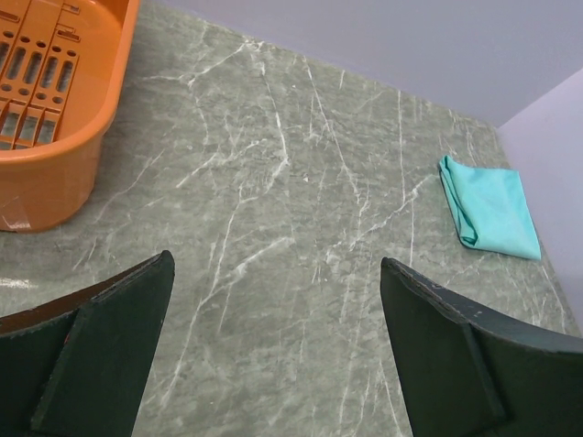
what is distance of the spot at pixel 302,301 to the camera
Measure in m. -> 0.458 meters
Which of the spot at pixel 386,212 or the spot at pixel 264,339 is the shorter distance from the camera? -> the spot at pixel 264,339
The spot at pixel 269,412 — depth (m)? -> 0.381 meters
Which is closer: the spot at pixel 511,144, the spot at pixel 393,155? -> the spot at pixel 393,155
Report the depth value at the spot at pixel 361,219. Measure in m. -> 0.568 meters
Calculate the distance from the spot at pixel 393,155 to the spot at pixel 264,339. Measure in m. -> 0.436 meters
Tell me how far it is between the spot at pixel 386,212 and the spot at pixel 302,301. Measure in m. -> 0.236 meters
